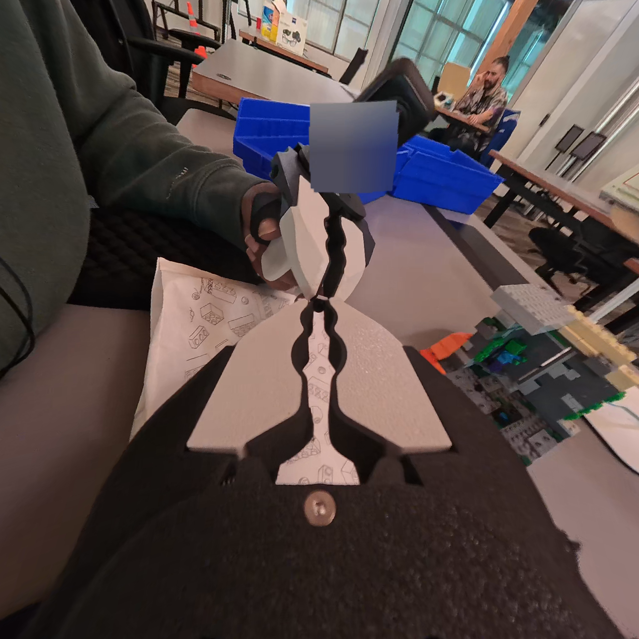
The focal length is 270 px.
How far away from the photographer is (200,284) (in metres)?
0.208

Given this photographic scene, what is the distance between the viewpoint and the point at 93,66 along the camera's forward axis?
0.244m

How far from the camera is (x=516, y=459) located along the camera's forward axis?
61mm

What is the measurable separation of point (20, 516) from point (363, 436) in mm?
179

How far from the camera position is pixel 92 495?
14.2 cm

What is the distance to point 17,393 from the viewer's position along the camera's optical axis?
6.35 inches

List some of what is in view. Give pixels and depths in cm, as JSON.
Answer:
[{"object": "seated person", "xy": [480, 100], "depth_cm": 307.2}]

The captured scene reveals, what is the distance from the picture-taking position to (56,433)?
15.4 centimetres

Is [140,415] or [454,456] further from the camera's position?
[140,415]

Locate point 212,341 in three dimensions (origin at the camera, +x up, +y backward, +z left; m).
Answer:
(-0.016, -0.198, 0.079)

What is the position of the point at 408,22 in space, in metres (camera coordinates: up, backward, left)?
(5.414, -4.892, -1.624)

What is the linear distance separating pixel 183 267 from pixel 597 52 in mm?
6107

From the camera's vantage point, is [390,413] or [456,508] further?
[390,413]

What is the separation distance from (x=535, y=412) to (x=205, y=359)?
0.327 meters

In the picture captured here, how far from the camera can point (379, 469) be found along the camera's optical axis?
5.8 cm

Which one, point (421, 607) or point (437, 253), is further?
point (437, 253)

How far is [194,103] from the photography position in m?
1.151

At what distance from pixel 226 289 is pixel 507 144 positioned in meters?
5.997
